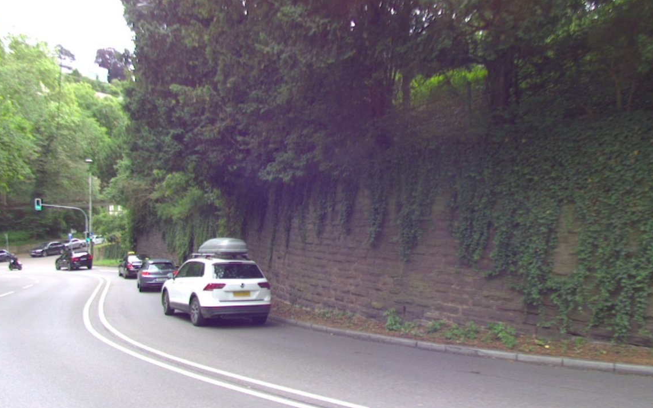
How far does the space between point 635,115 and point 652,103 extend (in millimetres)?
2034

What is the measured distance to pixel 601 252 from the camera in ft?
30.2

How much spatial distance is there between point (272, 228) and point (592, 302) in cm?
1038

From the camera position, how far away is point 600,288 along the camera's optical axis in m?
9.06

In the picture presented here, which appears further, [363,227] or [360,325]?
[363,227]

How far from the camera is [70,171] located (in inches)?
2854

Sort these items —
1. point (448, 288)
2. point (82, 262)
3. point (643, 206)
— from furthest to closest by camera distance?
point (82, 262) → point (448, 288) → point (643, 206)

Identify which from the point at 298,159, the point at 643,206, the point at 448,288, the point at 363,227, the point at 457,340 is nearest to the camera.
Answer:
the point at 643,206

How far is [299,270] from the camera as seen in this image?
1550 cm

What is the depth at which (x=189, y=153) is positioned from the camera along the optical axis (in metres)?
16.6

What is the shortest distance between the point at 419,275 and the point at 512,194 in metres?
2.49

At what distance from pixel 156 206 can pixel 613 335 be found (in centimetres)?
4092

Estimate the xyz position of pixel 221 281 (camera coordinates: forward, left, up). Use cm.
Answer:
(1226, 230, -165)

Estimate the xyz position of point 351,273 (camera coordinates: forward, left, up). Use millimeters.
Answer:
(13251, -580, -1573)

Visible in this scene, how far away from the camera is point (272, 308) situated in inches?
495

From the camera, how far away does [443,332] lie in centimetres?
1064

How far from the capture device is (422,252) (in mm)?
11557

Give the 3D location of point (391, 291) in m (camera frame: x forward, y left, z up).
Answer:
(12.10, -1.36, -1.81)

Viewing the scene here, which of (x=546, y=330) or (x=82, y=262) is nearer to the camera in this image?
(x=546, y=330)

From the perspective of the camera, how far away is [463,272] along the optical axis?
35.5ft

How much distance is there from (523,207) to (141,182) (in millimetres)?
41430

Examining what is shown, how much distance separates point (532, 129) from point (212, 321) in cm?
746

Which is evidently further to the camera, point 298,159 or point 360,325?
point 298,159
